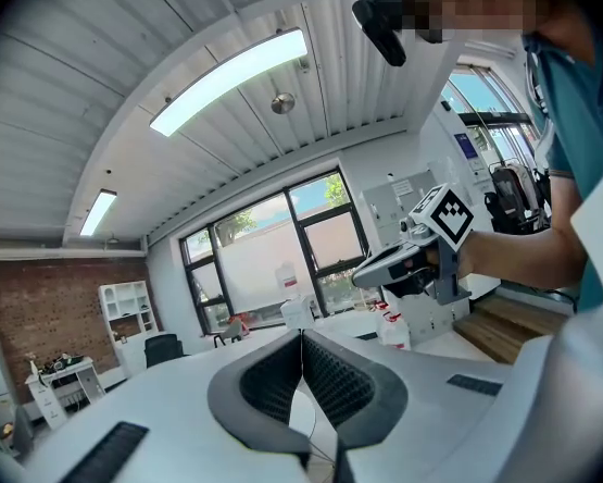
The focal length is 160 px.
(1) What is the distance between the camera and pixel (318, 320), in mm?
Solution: 2641 mm
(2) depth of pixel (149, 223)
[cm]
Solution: 288.8 cm
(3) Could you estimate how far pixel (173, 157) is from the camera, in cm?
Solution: 171.8 cm
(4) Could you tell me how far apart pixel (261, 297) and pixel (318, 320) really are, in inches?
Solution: 48.2 in
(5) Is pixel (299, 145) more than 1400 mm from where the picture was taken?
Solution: yes
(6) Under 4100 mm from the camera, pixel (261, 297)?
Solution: yes
